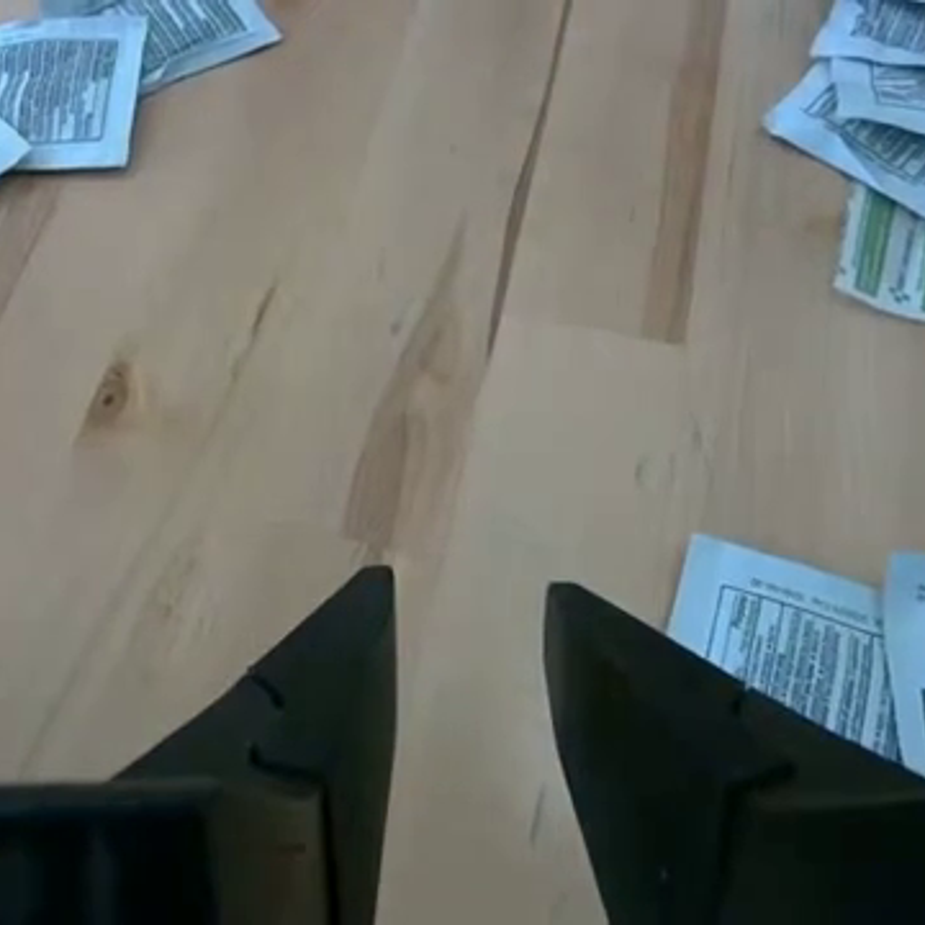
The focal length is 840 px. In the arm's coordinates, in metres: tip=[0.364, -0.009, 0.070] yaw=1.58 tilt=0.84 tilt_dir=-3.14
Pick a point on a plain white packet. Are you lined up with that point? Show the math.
Plain white packet: pixel (916, 168)
Spot straight below the gripper: (447, 712)
Error right in the image ≈ 0.122 m
Error up in the image ≈ 0.131 m
Image right, in the arm's axes = (cos(yaw), sin(yaw)) = (cos(1.58), sin(1.58)) = (-0.009, 1.000)
Image up, in the arm's axes = (-sin(yaw), cos(yaw)) = (-1.000, -0.009)
Move = error right × image right + error up × image up = 0.122 × (-0.009, 1.000) + 0.131 × (-1.000, -0.009) = (-0.132, 0.121) m
Goal = tip + move = (0.364, -0.009) + (-0.132, 0.121) = (0.232, 0.112) m
Length of the move = √((-0.132)² + 0.121²) = 0.179 m
Lined up (within 0.02 m)? 0.179 ≥ 0.02, so no
